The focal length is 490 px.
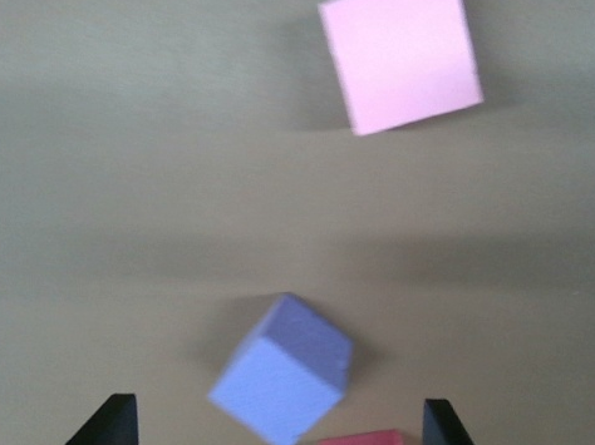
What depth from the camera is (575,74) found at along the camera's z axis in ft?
0.871

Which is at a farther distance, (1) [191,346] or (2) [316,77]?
(1) [191,346]

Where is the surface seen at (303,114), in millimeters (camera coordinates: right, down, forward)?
(4, -65, 297)

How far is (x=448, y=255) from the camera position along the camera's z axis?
0.305 metres

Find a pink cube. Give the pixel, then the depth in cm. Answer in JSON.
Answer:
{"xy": [402, 49], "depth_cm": 22.1}

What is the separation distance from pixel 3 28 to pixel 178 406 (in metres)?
0.288

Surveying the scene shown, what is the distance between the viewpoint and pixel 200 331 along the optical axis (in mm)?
351

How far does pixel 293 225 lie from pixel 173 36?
0.443ft

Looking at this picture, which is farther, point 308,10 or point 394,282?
point 394,282

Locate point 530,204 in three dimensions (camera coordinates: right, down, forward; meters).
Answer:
(0.140, -0.011, 0.289)

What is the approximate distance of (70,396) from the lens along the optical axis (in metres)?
0.389

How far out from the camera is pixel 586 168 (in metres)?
0.278

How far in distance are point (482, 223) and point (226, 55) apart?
18.6 cm

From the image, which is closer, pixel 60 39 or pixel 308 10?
pixel 308 10

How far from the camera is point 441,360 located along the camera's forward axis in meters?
0.326

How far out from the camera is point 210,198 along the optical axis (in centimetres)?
32.1

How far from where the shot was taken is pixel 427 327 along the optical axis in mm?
321

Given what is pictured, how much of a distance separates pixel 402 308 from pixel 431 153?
0.341 ft
